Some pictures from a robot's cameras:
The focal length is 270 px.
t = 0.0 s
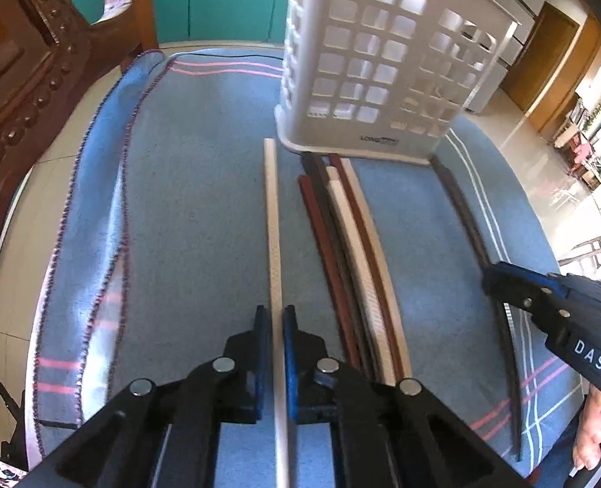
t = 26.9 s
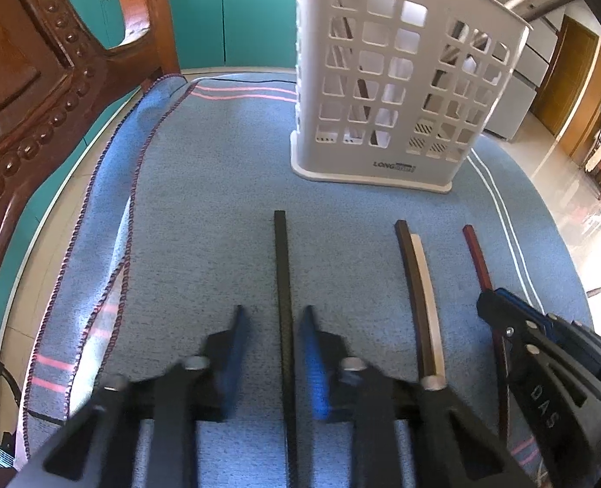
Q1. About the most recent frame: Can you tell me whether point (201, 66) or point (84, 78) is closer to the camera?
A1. point (84, 78)

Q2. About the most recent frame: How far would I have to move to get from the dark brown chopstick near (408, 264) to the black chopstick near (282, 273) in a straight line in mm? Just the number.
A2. 74

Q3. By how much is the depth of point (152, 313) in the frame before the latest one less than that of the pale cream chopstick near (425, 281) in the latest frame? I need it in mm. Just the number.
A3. 34

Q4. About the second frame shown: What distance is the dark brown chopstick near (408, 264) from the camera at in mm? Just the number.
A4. 148

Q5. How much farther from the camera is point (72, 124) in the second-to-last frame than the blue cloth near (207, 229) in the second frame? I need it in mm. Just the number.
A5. 511

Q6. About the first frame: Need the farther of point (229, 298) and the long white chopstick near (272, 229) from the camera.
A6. long white chopstick near (272, 229)

